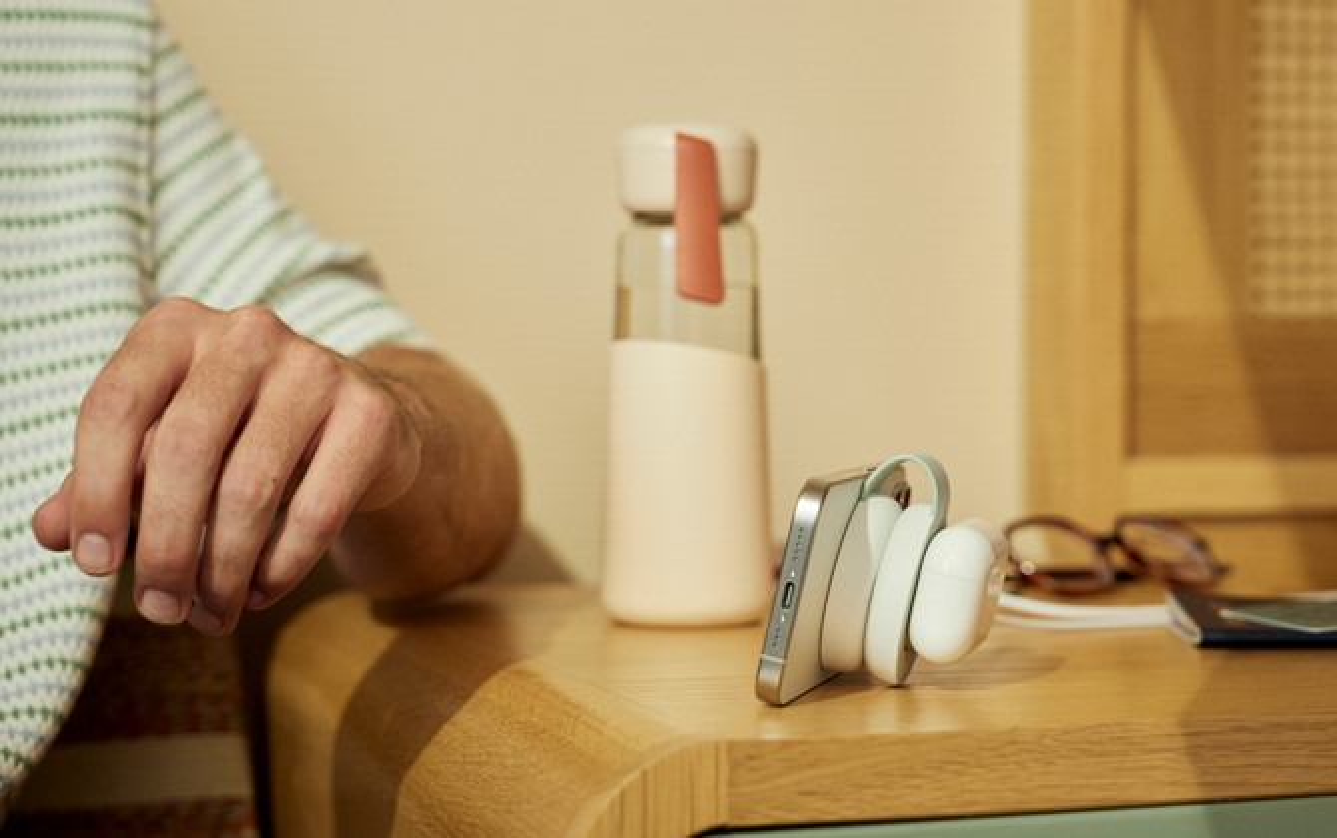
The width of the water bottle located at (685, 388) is 64 mm.
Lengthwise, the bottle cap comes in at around 57 mm.
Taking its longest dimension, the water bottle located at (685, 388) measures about 204 mm.
